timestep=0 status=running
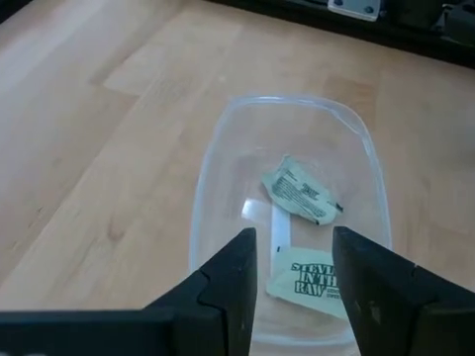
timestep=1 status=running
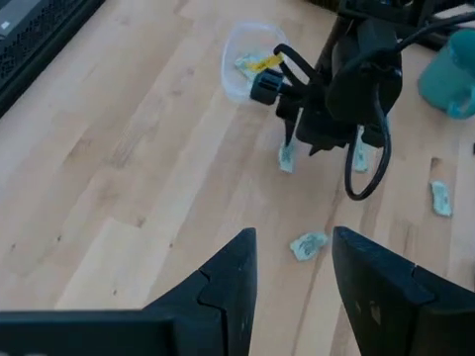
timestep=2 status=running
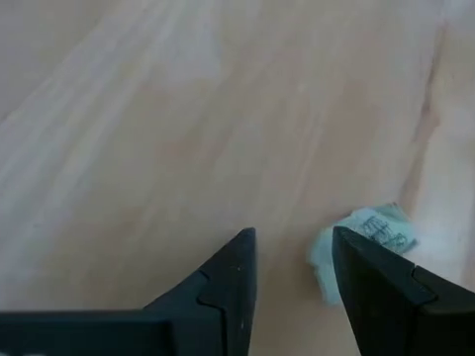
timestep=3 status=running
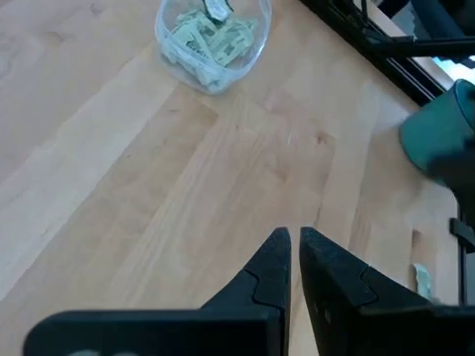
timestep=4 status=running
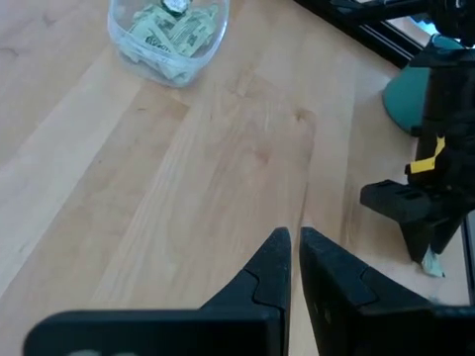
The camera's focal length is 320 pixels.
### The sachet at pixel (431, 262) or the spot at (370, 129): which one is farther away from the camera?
spot at (370, 129)

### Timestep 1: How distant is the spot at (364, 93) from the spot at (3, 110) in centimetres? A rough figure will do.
48

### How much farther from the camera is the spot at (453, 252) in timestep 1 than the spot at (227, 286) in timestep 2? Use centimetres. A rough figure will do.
38

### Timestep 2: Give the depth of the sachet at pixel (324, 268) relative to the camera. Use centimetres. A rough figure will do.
11

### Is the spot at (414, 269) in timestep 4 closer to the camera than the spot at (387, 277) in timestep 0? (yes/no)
No

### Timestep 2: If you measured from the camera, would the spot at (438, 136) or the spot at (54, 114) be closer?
spot at (54, 114)

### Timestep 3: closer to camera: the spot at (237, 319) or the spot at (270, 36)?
spot at (237, 319)

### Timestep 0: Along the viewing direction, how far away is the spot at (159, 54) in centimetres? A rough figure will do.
28

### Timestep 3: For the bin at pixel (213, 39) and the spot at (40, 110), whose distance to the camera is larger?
bin at pixel (213, 39)

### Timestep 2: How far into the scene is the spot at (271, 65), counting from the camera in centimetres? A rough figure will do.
13

